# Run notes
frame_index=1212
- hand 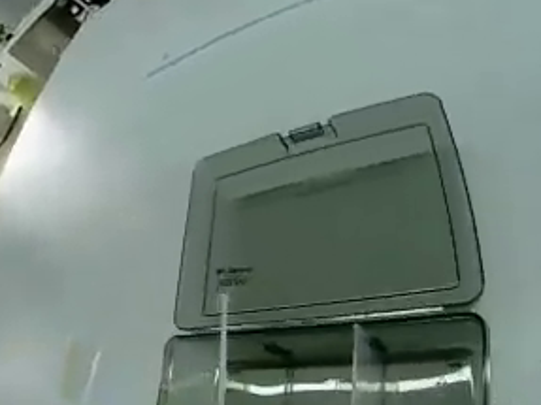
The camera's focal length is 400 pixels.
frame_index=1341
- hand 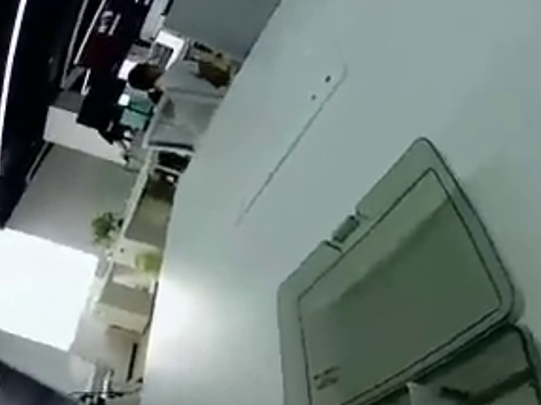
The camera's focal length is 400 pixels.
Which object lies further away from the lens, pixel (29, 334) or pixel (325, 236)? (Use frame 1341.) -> When pixel (29, 334) and pixel (325, 236) are compared by camera distance, the farther is pixel (29, 334).
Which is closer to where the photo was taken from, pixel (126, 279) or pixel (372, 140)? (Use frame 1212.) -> Weighing pixel (126, 279) against pixel (372, 140) for camera distance, the nearer is pixel (372, 140).
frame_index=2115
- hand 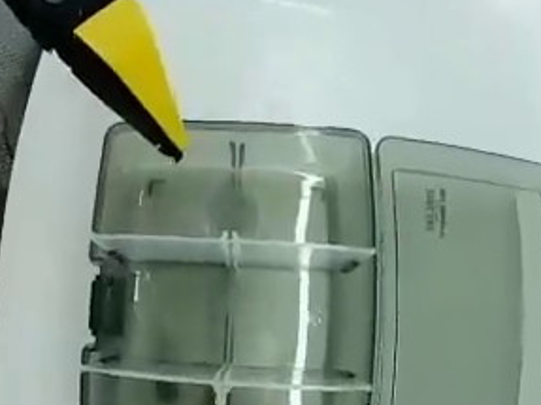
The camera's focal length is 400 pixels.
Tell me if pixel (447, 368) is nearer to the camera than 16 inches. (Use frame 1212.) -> yes
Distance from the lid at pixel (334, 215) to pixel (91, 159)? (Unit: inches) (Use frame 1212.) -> The segment joining pixel (91, 159) and the lid at pixel (334, 215) has a length of 15.0 inches.
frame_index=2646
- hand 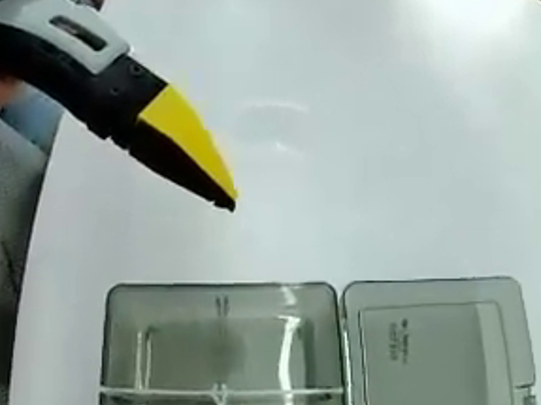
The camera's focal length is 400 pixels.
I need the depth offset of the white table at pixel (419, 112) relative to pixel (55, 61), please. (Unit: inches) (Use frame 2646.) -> Compared with pixel (55, 61), the white table at pixel (419, 112) is farther from the lens by 8.8 inches.
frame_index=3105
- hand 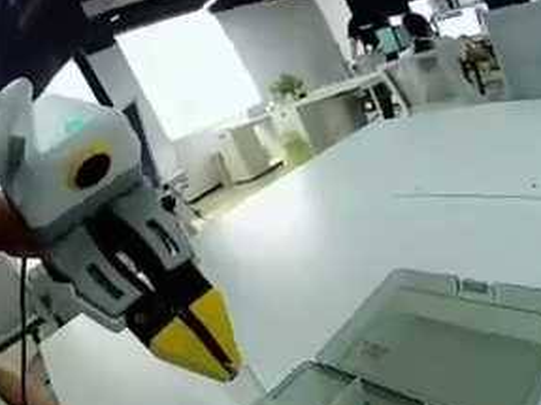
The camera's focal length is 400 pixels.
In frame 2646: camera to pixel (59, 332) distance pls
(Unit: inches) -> The estimated depth of pixel (59, 332) from the camera is 8.3 inches.
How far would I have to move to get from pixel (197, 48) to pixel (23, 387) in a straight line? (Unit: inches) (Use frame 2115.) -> The real-world distance between pixel (197, 48) and pixel (23, 387) is approximately 8.9 inches.
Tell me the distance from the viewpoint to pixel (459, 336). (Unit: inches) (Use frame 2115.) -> Looking through the camera, pixel (459, 336) is about 6.4 inches away.
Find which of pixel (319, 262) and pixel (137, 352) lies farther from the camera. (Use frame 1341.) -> Looking at pixel (319, 262) and pixel (137, 352), the one further back is pixel (137, 352).
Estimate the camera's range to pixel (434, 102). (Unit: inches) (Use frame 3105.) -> The z-distance from the camera to pixel (434, 102) is 85.0 inches.
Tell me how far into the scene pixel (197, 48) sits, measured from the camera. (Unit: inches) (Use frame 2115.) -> The picture puts pixel (197, 48) at a depth of 9.4 inches.
